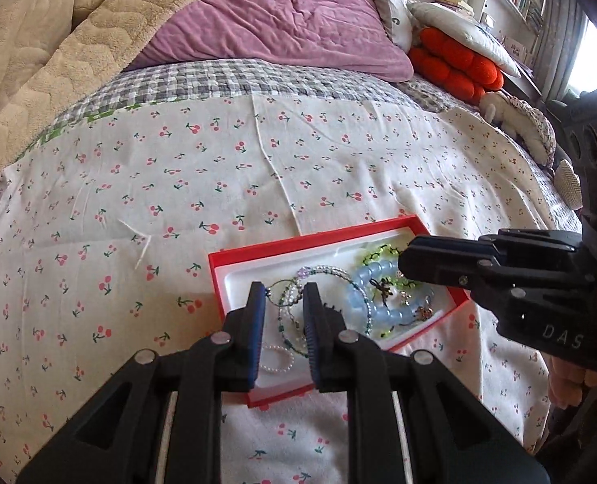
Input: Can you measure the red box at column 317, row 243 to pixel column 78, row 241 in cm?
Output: 21.8
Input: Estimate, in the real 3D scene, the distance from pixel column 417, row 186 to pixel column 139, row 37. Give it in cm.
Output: 55.8
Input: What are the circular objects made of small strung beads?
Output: Bracelets
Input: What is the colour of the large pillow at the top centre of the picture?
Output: Pinkish purple
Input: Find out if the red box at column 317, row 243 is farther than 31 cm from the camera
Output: No
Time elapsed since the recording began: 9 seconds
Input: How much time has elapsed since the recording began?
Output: 9 seconds
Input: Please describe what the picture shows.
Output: A black gripper is positioned over a shallow red-rimmed box of beaded bracelets, which rests on a bed covered with a cherry-patterned cloth.
